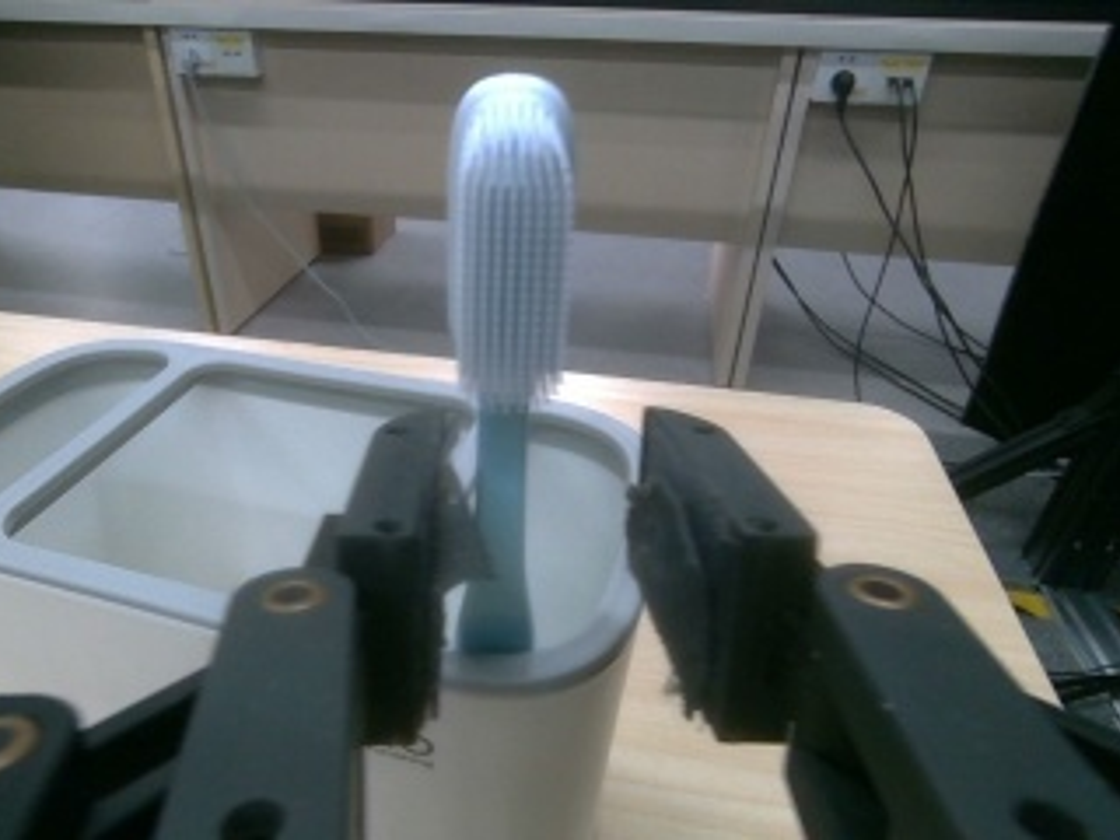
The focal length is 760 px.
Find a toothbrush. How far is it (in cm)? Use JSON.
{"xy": [509, 138], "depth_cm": 8.3}
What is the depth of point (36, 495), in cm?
14.1
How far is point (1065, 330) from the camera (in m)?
1.056
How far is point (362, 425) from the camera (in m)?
0.183
